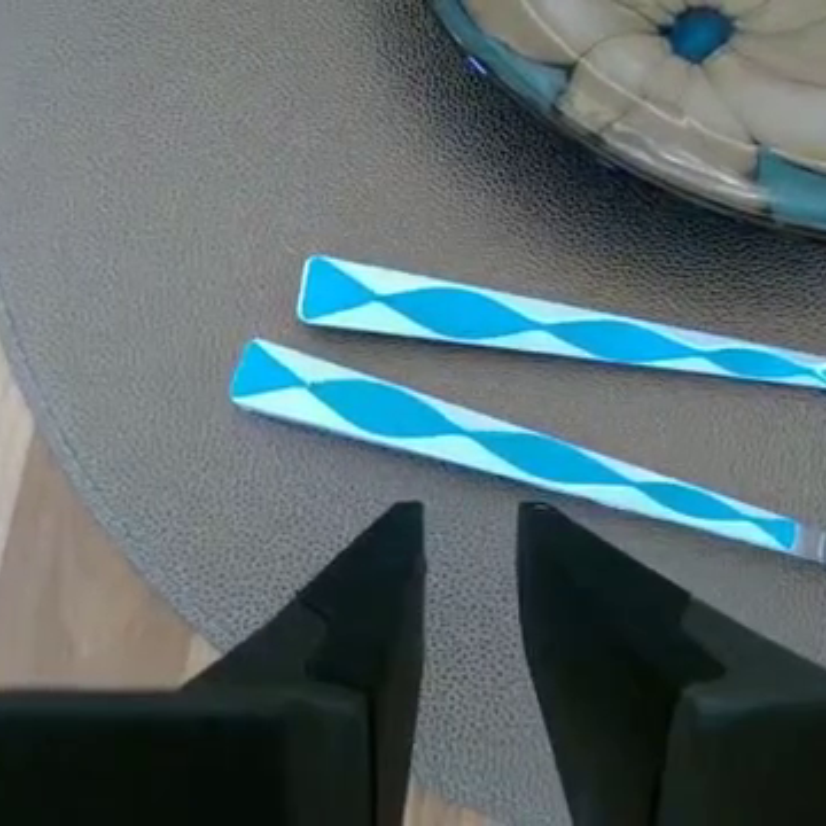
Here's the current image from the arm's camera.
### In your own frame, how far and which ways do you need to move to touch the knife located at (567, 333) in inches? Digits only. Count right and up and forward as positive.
(1.0, 0.5, 2.6)

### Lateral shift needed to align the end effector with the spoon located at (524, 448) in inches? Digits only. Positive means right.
0.6

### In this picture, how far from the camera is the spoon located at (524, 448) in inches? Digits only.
6.4

